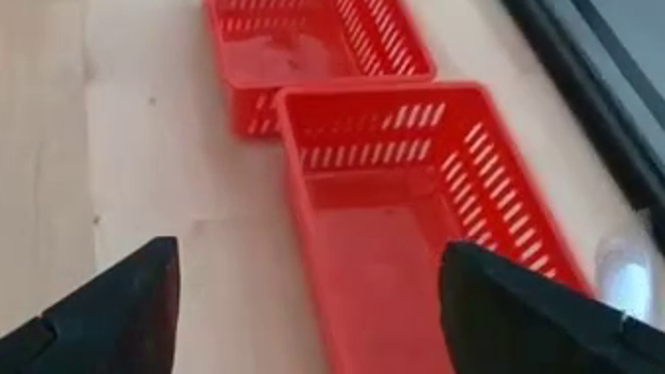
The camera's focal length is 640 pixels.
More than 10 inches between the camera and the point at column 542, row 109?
Yes.

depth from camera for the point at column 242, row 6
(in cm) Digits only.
40.8

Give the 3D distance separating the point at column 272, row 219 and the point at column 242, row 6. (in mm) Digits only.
161

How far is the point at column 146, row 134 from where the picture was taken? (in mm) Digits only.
336

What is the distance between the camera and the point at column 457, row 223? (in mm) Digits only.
345

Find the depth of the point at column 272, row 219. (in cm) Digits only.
32.6

